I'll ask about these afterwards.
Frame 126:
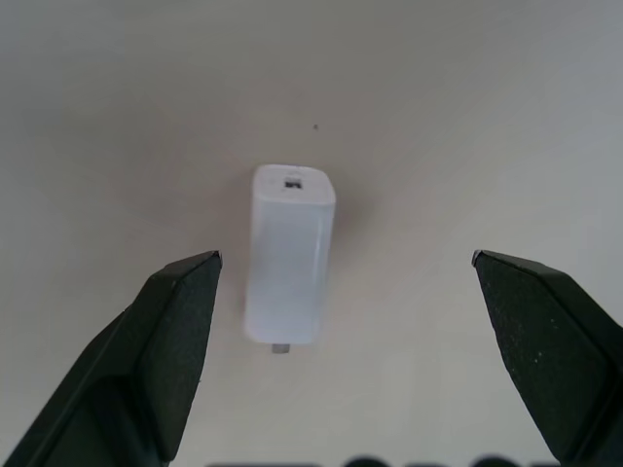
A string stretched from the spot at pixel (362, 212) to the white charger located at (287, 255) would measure 1.5 inches.
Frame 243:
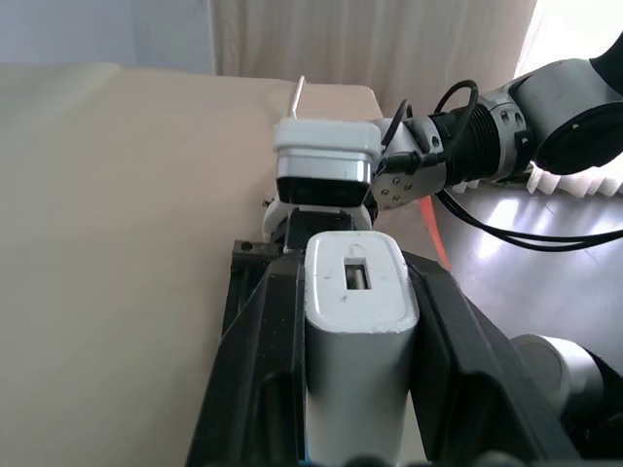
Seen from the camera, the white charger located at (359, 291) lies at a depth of 3.0 inches.
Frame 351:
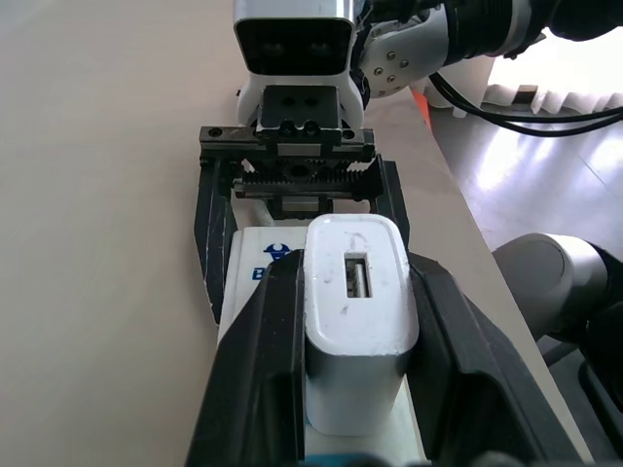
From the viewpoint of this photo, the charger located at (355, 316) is 2.9 inches away.
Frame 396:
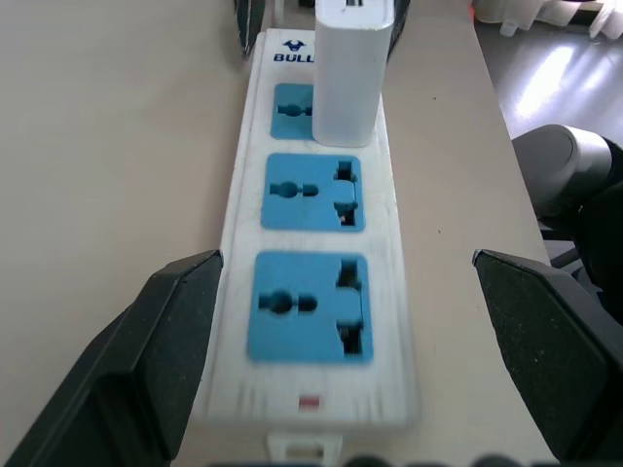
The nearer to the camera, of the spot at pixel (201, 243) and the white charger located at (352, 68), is the white charger located at (352, 68).
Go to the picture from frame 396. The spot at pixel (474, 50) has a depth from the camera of 9.6 inches.
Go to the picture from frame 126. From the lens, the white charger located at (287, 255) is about 4.2 inches away.
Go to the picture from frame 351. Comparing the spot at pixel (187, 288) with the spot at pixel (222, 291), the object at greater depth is the spot at pixel (187, 288).
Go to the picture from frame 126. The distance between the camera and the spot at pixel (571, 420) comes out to 2.6 inches.
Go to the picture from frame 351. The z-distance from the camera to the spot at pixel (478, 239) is 8.0 inches.
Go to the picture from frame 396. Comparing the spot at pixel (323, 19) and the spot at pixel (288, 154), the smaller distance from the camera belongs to the spot at pixel (323, 19).
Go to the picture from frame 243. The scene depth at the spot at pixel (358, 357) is 2.8 inches.
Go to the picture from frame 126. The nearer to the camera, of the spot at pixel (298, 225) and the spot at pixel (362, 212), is the spot at pixel (298, 225).
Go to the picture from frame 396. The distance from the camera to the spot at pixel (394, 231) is 4.8 inches.
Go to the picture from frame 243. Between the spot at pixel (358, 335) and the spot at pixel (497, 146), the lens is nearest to the spot at pixel (358, 335).
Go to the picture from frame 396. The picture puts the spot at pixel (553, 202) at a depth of 13.2 inches.
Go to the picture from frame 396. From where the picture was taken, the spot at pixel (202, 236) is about 6.1 inches away.
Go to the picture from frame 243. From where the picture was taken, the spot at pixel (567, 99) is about 10.2 inches away.
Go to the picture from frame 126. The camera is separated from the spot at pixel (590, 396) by 2.5 inches.
